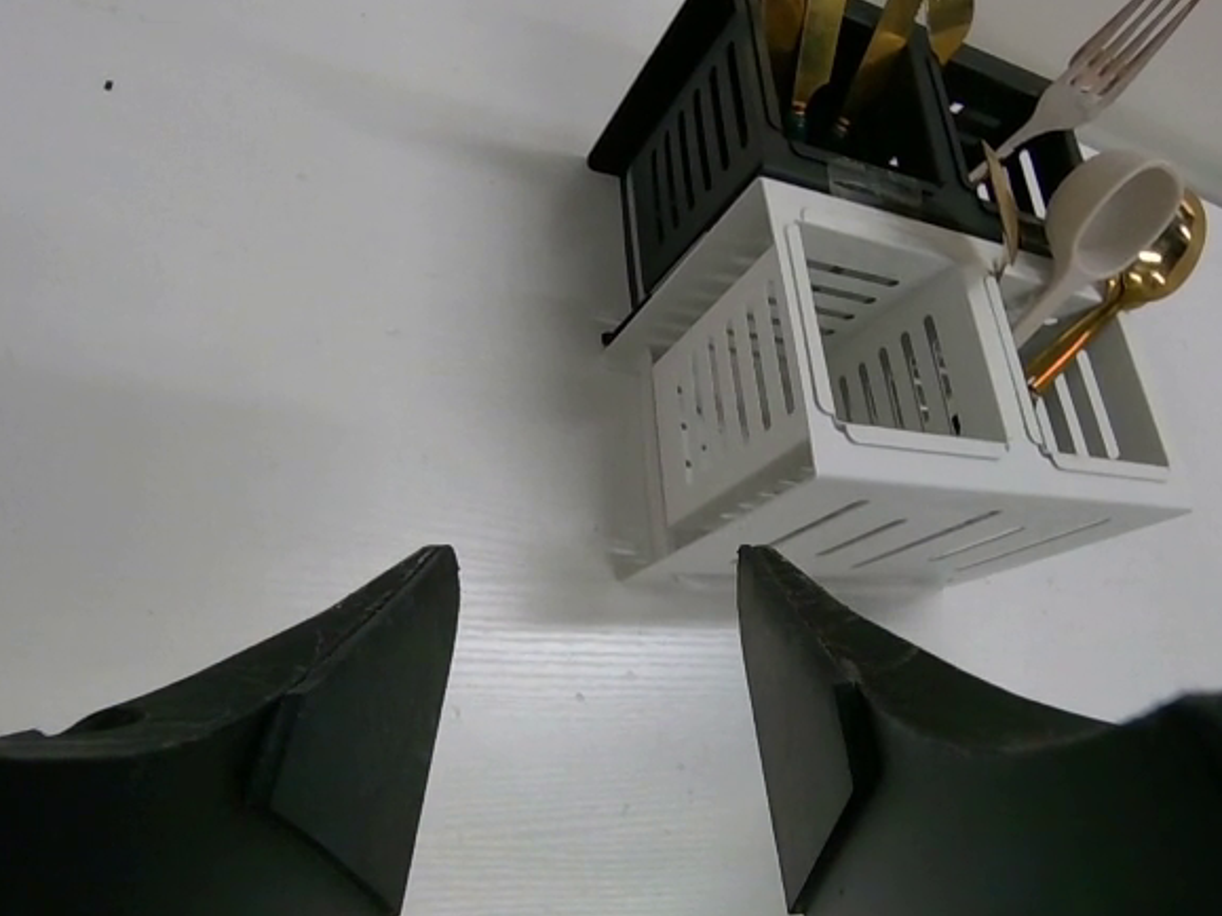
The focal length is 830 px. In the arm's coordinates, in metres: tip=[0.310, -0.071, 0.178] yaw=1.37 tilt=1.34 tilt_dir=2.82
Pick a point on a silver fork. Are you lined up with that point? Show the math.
Silver fork: at (1113, 58)
Where the gripper would land if lowered vertically: (398, 697)
Gap right in the picture ≈ 0.249 m
Gap up in the picture ≈ 0.266 m
Picture right, in the arm's axes = (cos(yaw), sin(yaw)) = (cos(1.37), sin(1.37)) = (0.199, 0.980)
Picture up, in the arm's axes = (-sin(yaw), cos(yaw)) = (-0.980, 0.199)
Move = gap right × picture right + gap up × picture up = 0.249 × (0.199, 0.980) + 0.266 × (-0.980, 0.199) = (-0.211, 0.297) m
Target = tip + move = (0.310, -0.071) + (-0.211, 0.297) = (0.099, 0.226) m
Length of the move = √((-0.211)² + 0.297²) = 0.364 m
Lined up (within 0.02 m)? 0.364 ≥ 0.02, so no
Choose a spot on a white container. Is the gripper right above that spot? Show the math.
White container: at (879, 444)
Where the gripper would land if lowered vertically: (398, 697)
Gap right in the picture ≈ 0.110 m
Gap up in the picture ≈ 0.063 m
Picture right, in the arm's axes = (cos(yaw), sin(yaw)) = (cos(1.37), sin(1.37)) = (0.199, 0.980)
Picture up, in the arm's axes = (-sin(yaw), cos(yaw)) = (-0.980, 0.199)
Move = gap right × picture right + gap up × picture up = 0.110 × (0.199, 0.980) + 0.063 × (-0.980, 0.199) = (-0.040, 0.120) m
Target = tip + move = (0.310, -0.071) + (-0.040, 0.120) = (0.270, 0.049) m
Length of the move = √((-0.040)² + 0.120²) = 0.126 m
Lined up (within 0.02 m)? 0.126 ≥ 0.02, so no
